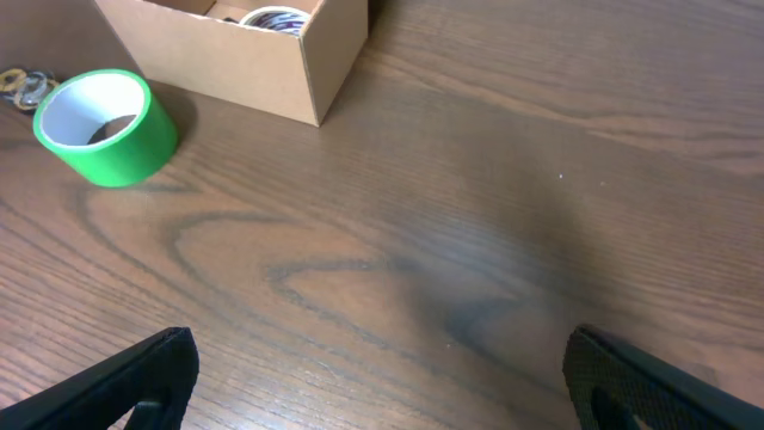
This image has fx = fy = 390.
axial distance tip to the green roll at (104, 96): 278 mm
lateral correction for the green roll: left by 244 mm
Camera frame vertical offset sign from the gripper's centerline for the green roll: up
